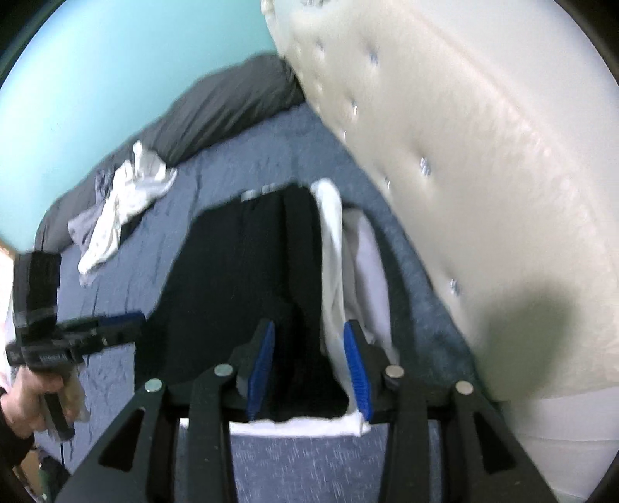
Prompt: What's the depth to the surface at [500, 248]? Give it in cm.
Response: 13.9

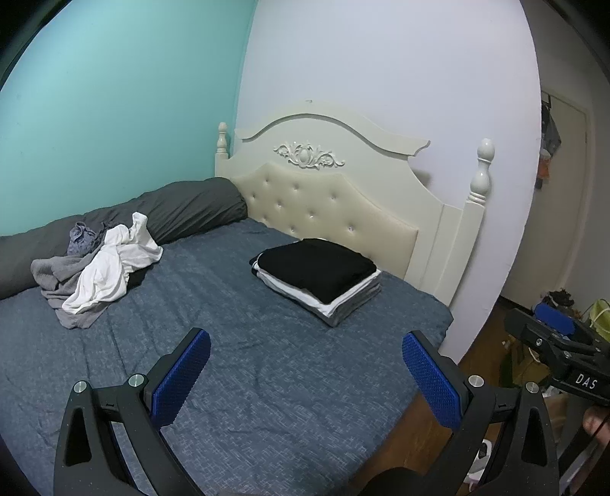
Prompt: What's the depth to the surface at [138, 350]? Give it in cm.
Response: 45.0

